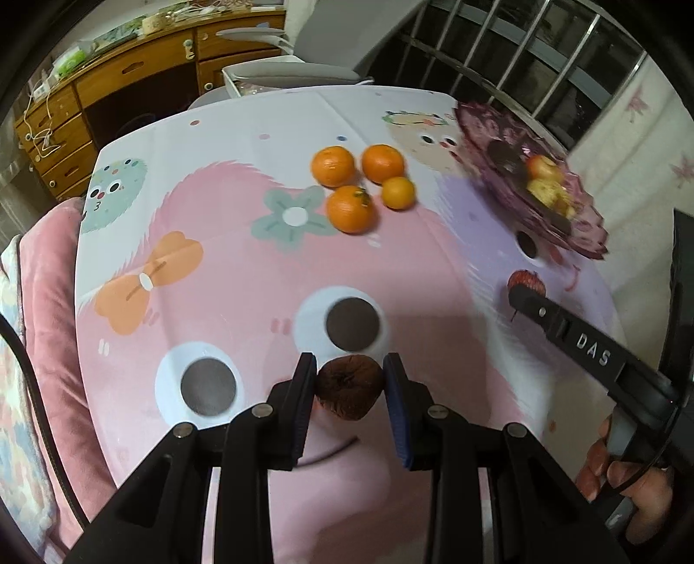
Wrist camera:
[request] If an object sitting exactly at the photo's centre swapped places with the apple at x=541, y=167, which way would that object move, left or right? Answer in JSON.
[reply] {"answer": "right"}
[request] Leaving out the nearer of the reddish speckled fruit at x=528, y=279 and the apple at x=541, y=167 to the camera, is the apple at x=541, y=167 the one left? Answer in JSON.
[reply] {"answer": "yes"}
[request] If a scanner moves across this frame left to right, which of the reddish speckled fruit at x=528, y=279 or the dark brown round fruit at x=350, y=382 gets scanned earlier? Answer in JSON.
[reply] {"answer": "the dark brown round fruit"}
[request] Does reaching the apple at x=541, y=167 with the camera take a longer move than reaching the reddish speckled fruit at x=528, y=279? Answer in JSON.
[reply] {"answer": "yes"}
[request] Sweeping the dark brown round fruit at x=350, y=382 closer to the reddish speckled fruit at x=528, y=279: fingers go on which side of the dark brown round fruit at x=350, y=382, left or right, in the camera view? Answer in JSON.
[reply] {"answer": "left"}
